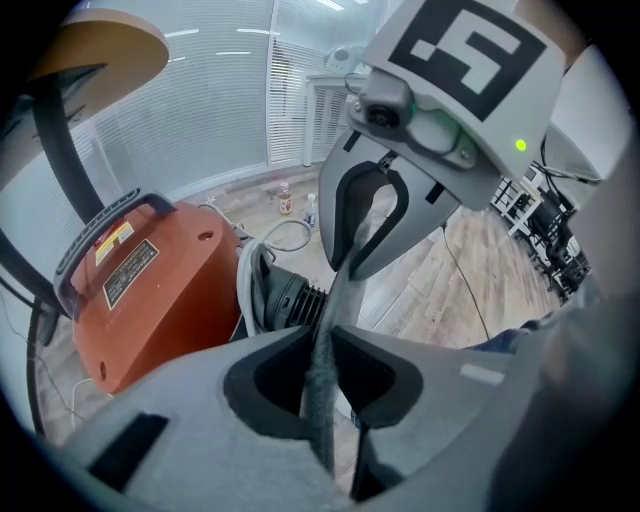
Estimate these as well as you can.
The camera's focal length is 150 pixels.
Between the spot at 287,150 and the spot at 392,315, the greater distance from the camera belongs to the spot at 287,150.
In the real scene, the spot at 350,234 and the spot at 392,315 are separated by 53.7 centimeters, point to point.
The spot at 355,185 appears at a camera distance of 11.6 centimeters.
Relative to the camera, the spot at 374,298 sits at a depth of 56.9 centimeters.
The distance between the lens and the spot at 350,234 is 13.5 centimeters.
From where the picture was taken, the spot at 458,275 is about 69.5 centimeters away.
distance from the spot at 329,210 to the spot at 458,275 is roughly 100.4 centimeters
